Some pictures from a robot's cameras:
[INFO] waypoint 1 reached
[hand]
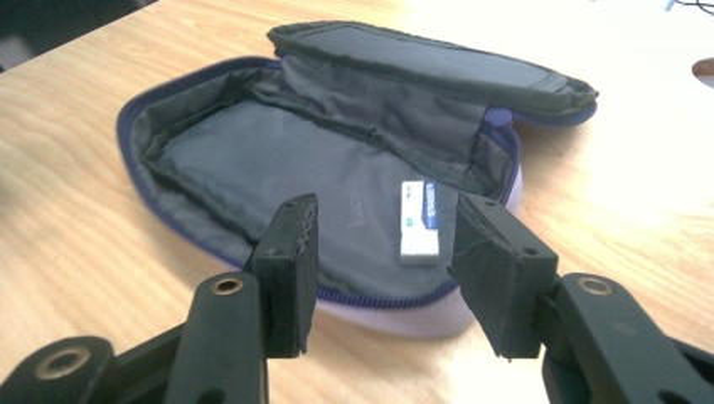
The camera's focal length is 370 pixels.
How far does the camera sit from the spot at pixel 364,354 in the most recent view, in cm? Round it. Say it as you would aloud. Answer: Fifteen centimetres
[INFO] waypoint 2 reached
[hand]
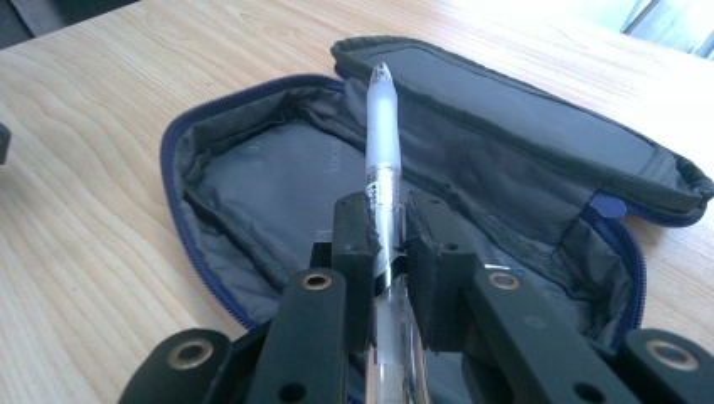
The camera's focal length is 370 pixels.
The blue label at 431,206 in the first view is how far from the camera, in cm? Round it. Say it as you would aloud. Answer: Eighteen centimetres
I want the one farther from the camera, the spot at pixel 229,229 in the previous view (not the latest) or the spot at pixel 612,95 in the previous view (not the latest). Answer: The spot at pixel 612,95 in the previous view (not the latest)
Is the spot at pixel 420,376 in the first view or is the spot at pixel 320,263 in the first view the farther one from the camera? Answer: The spot at pixel 320,263 in the first view
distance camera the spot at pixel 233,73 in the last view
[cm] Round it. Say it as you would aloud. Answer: Twenty-nine centimetres
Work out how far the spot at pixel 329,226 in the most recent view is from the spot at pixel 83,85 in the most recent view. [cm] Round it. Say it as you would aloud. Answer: Twenty-four centimetres
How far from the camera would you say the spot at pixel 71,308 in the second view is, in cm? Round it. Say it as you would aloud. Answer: Seventeen centimetres
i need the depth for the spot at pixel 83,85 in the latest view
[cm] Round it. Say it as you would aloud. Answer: Twenty-eight centimetres
